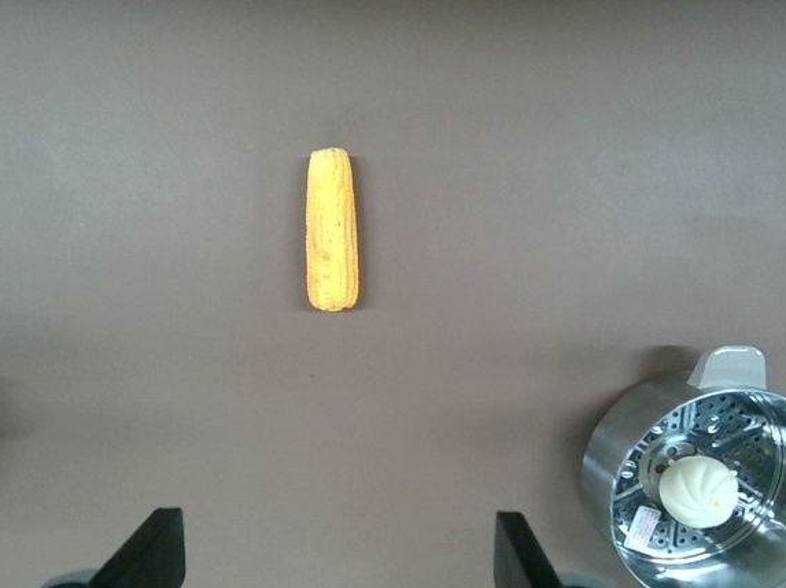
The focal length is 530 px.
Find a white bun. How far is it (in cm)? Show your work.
Location: (696, 490)
Endpoints: (682, 524), (714, 460)
Apparent size = sqrt((714 - 682)**2 + (524 - 460)**2) = 72 px
True size ~ 7.4 cm
Distance from the camera = focal length * true size / apparent size = 530 * 7.4 / 72 = 54.5 cm
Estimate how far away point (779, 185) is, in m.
0.55
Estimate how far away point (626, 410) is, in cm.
55.7
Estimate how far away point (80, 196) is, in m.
0.54
